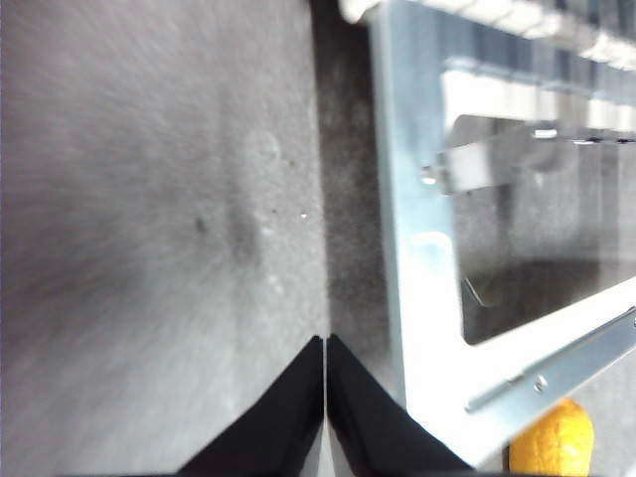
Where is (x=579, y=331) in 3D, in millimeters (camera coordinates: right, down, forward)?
(133, 48, 238)

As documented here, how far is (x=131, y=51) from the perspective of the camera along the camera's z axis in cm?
13.3

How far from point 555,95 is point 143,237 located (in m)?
0.24

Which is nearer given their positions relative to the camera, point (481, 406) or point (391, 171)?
point (391, 171)

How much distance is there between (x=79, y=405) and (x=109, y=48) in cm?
10.1

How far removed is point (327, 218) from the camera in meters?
0.18

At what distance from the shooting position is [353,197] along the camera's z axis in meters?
0.19

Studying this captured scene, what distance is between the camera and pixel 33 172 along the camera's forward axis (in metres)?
0.12

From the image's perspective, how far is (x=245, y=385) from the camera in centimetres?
15.7

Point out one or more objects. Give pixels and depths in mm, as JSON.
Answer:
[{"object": "table", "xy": [150, 248], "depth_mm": 137}]

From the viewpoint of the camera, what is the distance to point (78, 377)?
126 mm

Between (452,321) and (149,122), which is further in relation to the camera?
(452,321)

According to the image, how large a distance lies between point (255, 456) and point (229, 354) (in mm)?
88

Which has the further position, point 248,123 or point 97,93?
point 248,123

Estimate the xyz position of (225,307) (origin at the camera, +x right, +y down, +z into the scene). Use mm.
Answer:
(-34, 23, 152)

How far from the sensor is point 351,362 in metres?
0.10

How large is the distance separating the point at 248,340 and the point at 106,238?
0.06m

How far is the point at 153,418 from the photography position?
0.14 m
